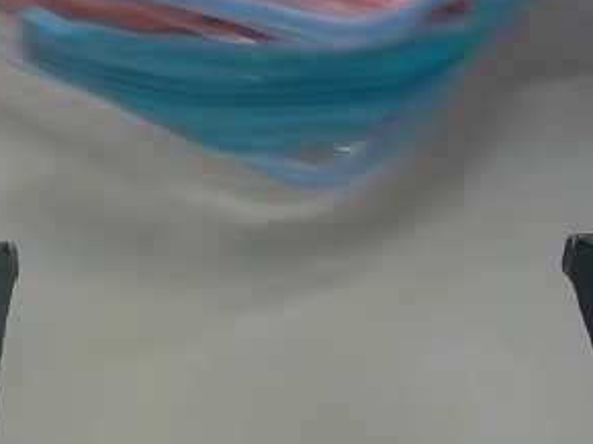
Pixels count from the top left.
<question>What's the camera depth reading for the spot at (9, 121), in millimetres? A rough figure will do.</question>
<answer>194 millimetres</answer>
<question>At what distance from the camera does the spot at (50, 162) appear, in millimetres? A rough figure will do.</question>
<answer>187 millimetres</answer>
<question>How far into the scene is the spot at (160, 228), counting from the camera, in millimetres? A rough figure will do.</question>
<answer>182 millimetres</answer>
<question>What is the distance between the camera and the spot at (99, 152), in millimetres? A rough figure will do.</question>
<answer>193 millimetres</answer>
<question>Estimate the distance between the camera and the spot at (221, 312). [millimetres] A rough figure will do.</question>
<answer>168 millimetres</answer>
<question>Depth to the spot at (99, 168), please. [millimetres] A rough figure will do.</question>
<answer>189 millimetres</answer>
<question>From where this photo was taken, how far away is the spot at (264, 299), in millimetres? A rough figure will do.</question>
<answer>174 millimetres</answer>
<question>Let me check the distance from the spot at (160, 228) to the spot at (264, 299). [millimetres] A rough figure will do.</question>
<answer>30 millimetres</answer>
